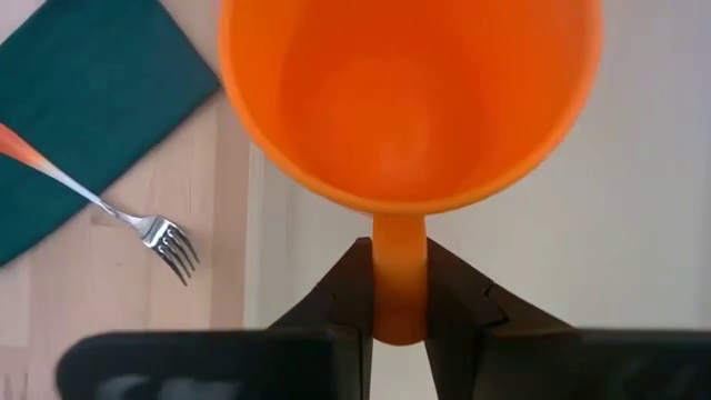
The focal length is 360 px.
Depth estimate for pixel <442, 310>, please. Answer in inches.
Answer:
3.0 inches.
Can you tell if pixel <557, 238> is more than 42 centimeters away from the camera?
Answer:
No.
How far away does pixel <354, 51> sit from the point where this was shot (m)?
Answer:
0.114 meters.
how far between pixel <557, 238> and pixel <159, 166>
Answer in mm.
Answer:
274 millimeters.
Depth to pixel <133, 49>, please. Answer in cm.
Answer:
25.2 centimeters.
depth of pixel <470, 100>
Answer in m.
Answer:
0.111 meters.
